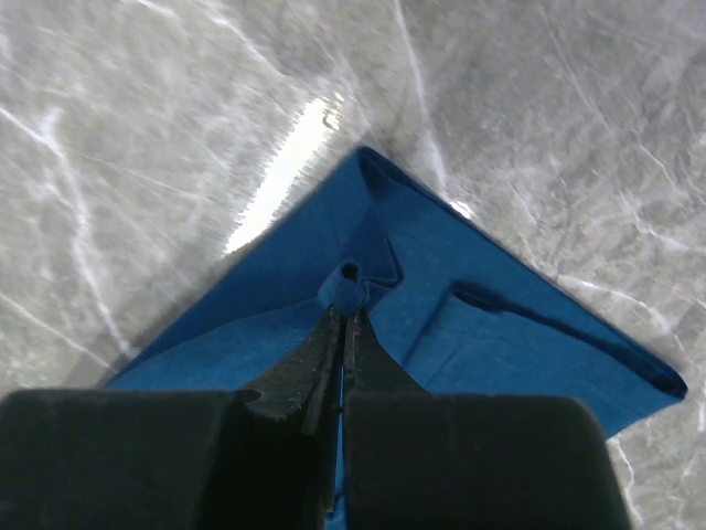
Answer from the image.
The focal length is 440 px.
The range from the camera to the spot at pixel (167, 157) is 0.19m.
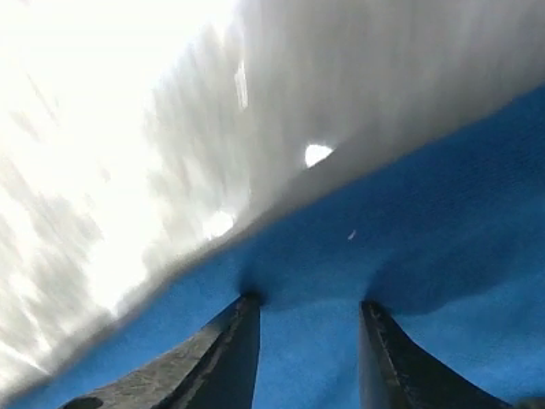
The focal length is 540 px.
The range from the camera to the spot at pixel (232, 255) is 0.14m.
